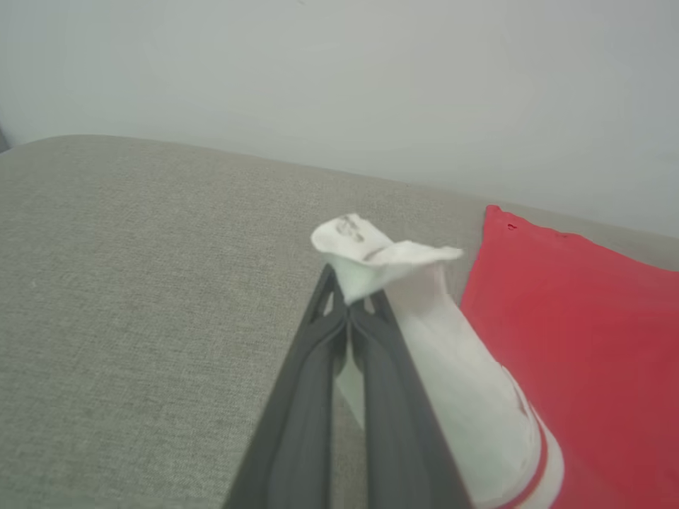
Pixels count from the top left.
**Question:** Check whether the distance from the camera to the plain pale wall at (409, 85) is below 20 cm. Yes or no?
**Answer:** no

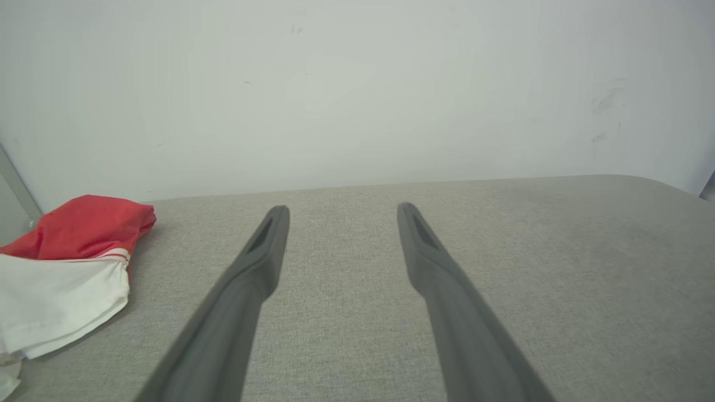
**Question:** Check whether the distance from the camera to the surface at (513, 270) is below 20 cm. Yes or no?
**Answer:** no

